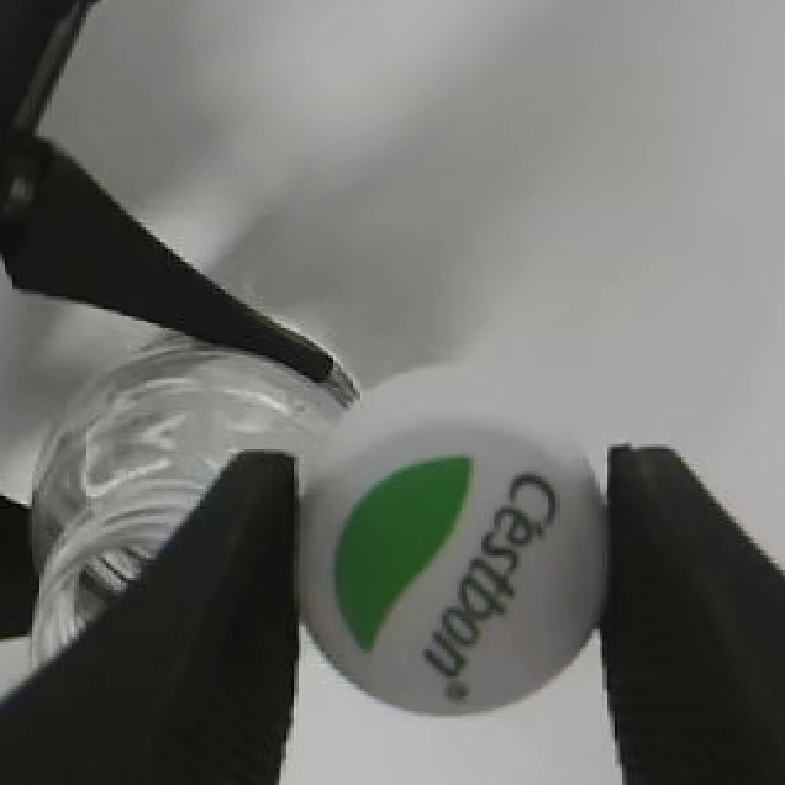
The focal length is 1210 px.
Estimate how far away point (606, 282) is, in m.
0.327
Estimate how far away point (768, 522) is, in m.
0.336
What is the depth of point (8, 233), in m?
0.213
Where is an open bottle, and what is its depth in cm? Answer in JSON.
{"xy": [169, 457], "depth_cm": 20.4}
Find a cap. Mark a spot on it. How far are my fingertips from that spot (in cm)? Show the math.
Where the fingertips would meet: at (455, 542), depth ≈ 12.1 cm
Cap: at (455, 573), depth ≈ 11.6 cm
Forward = object depth − fingertip depth = 11.6 − 12.1 = -0.5 cm
Right of the fingertips ≈ 0.0 cm
Down from the fingertips ≈ 0.2 cm
Total distance = √(forward² + right² + down²) = √((-0.5)² + 0.0² + 0.2²) = 0.5 cm
